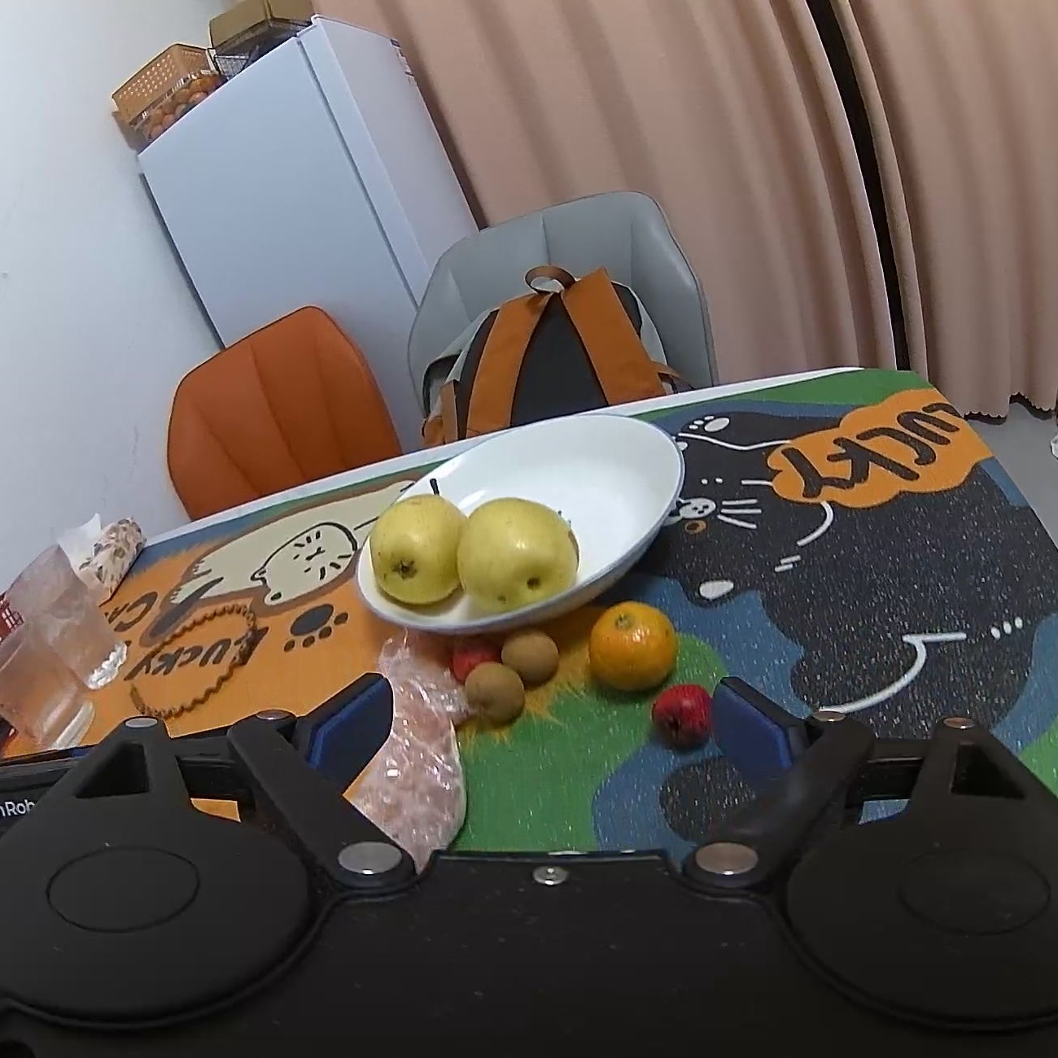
Moving the green-yellow pear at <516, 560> over to the small red fruit at <684, 718> requires a horizontal shift in the frame to the right.
To place the white fridge at <308, 185> at the small red fruit at <684, 718>, the robot would have to move it horizontally to the right in the image.
Moving the plate at <611, 472> over to the white fridge at <308, 185> requires a horizontal shift in the frame to the left.
Compared with the white fridge at <308, 185>, the orange at <634, 640> sits to the right in the photo.
The vertical direction in the picture that takes the plate at <611, 472> to the white fridge at <308, 185> is up.
